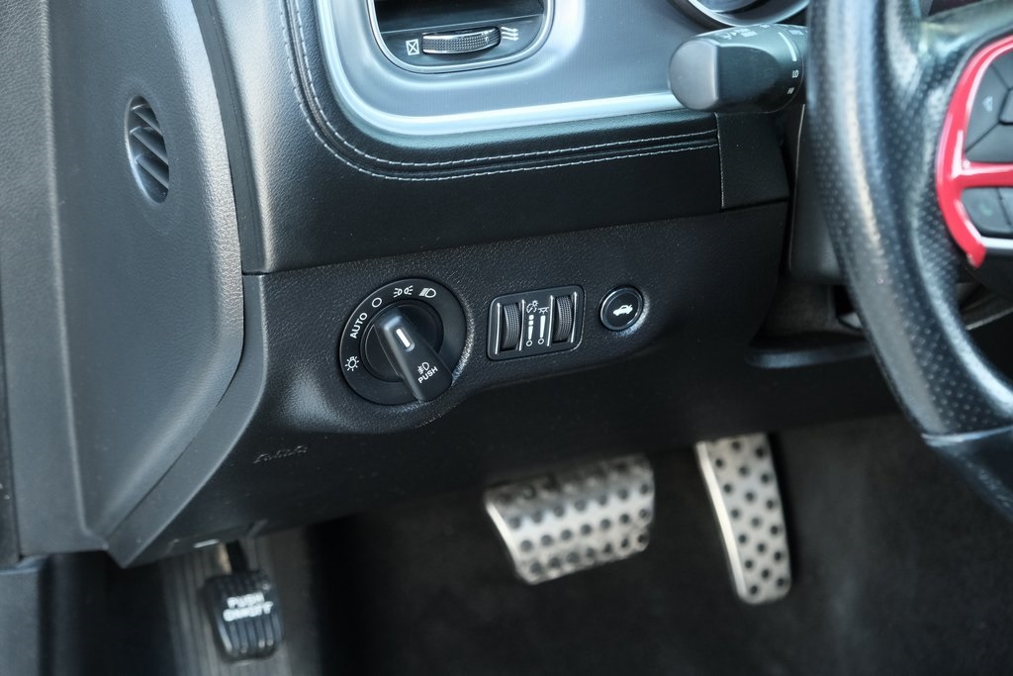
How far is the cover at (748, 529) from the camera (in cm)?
134.2
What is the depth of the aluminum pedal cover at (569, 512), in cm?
129.6
